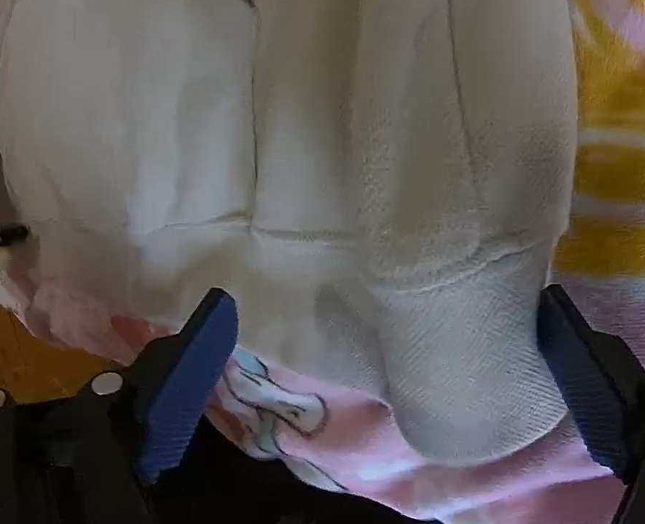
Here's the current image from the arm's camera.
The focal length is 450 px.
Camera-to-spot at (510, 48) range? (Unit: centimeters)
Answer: 8.7
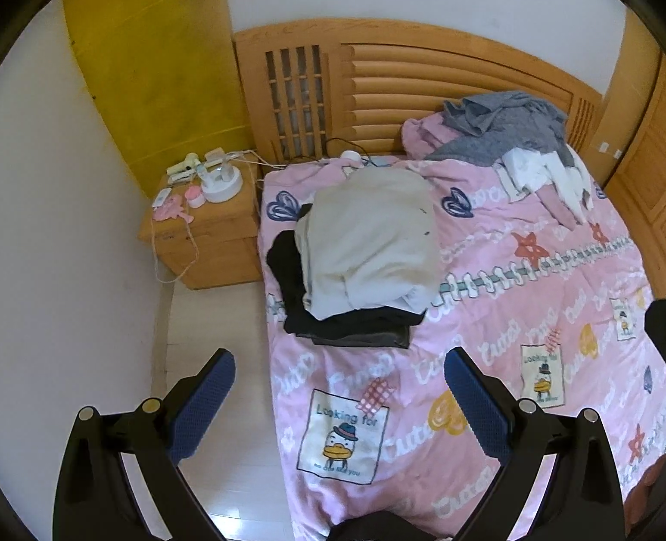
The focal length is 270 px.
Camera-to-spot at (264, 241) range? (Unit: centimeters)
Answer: 75.1
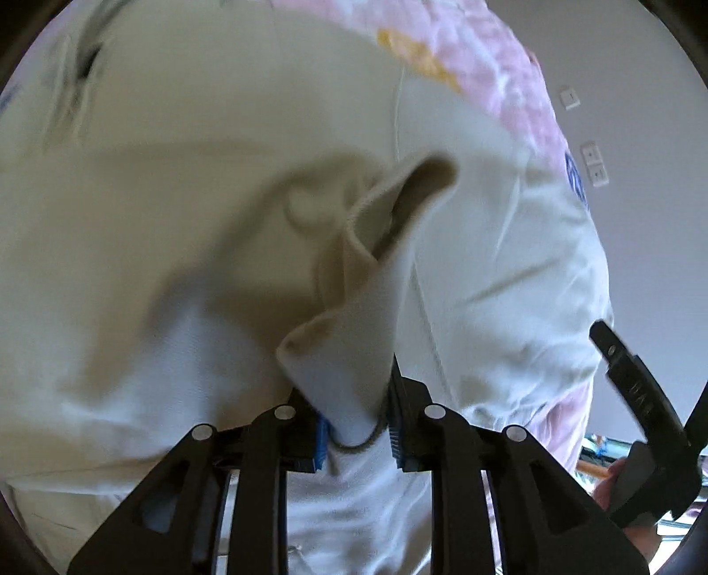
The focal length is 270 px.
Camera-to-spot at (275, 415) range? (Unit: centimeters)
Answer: 7.0
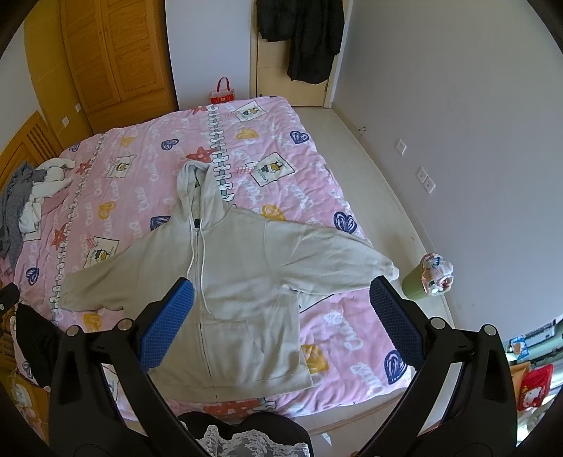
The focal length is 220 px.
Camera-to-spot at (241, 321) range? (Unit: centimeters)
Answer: 61.8
